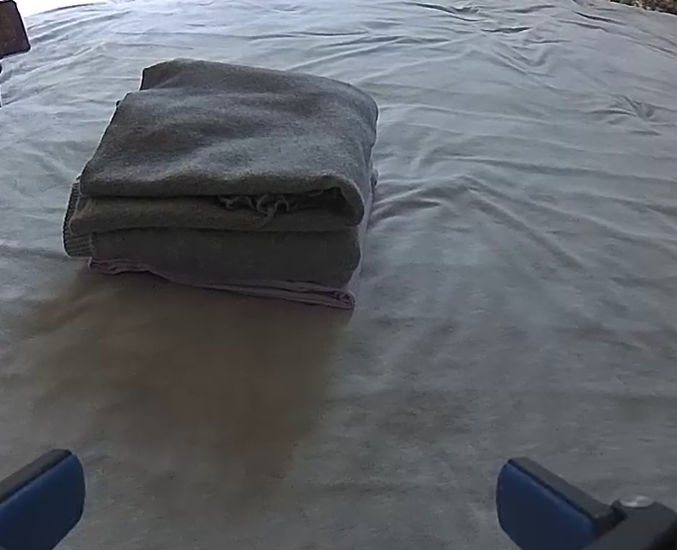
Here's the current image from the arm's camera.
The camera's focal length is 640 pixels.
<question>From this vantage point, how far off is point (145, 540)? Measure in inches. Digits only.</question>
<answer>10.8</answer>
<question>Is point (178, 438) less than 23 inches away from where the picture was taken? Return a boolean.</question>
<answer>true</answer>
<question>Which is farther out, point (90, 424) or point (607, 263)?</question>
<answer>point (607, 263)</answer>
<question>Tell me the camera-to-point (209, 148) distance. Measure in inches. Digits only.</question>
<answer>16.3</answer>
